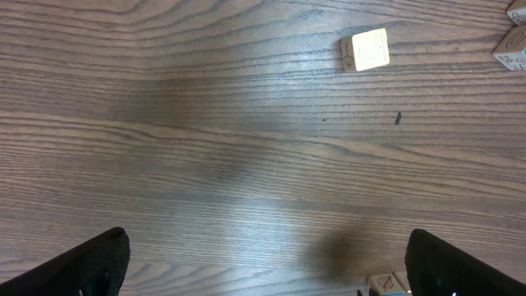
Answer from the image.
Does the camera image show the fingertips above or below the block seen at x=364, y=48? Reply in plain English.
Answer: The fingertips appear below the block seen at x=364, y=48 in the camera image.
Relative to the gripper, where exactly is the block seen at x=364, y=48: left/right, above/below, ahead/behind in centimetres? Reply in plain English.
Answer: Looks like 8.5 cm right, 5.0 cm up and 16.8 cm forward.
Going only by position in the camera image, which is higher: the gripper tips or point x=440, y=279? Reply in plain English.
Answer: The gripper tips are higher in the camera image.
